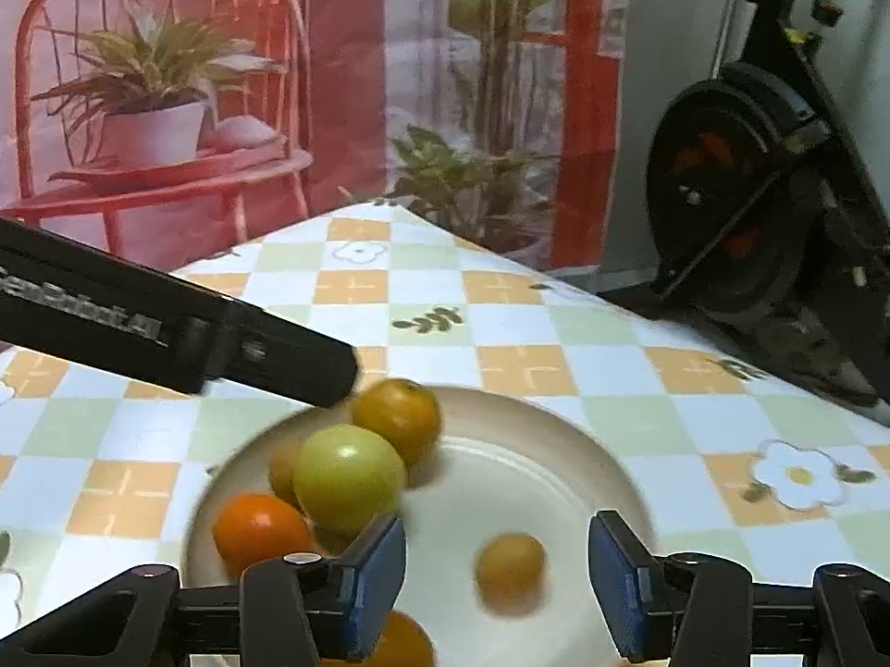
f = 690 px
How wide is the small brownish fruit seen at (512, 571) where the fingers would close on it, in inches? I'd put it at 1.1 inches.
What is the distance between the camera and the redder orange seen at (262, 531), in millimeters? 258 millimeters or so.
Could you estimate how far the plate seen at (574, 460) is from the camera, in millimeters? It's roughly 325 millimeters from the lens.
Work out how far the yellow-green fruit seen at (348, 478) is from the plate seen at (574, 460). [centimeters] Estimated: 11.0 centimeters.
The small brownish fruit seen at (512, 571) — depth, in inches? It's about 10.3 inches away.
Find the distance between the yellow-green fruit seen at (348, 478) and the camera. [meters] Close to 0.275 meters.
